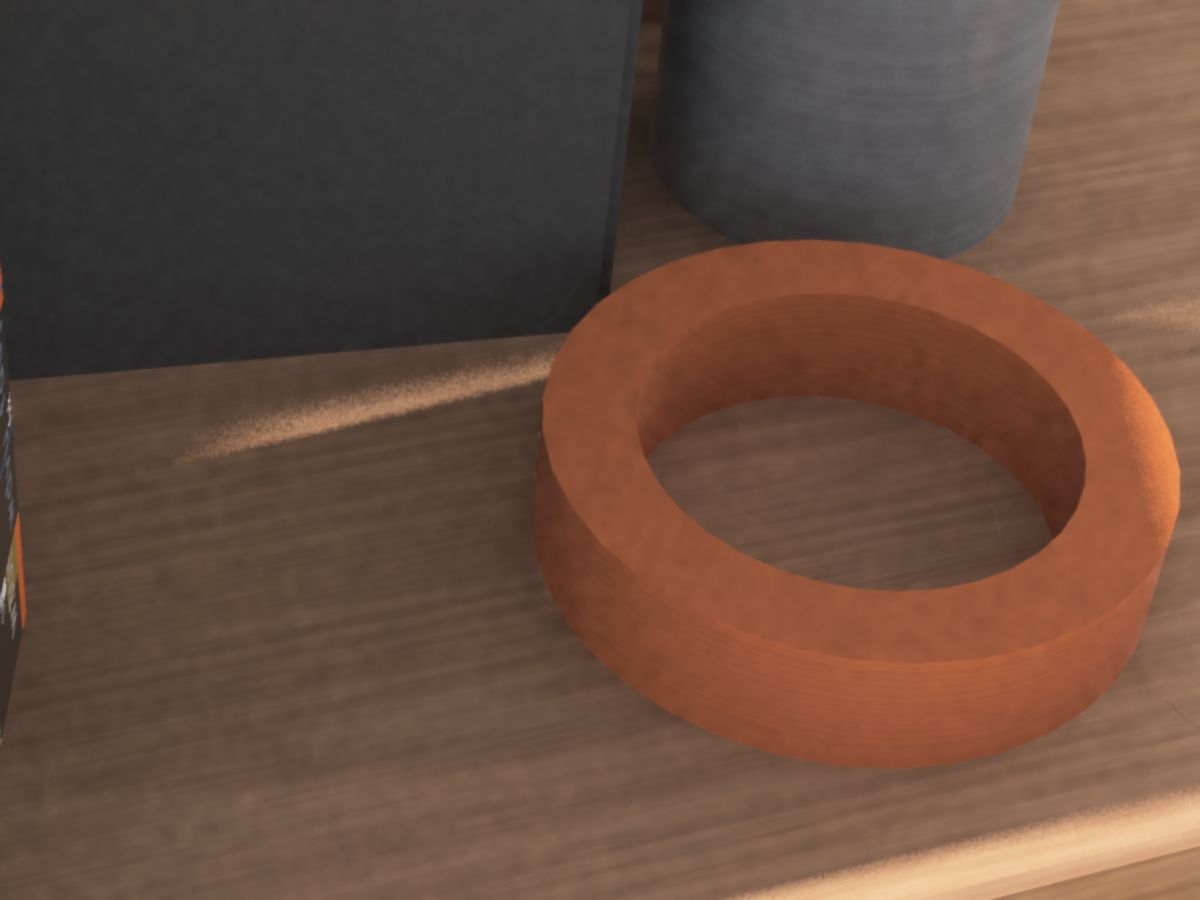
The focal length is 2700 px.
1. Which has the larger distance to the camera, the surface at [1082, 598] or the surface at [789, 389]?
the surface at [789, 389]
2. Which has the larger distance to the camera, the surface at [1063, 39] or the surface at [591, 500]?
the surface at [1063, 39]
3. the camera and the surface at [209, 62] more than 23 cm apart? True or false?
true
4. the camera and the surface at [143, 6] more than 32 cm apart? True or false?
true
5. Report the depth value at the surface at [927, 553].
46.9 cm
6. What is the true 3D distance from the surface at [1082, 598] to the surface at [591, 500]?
8.0 cm
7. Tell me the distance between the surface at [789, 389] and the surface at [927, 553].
4.6 cm
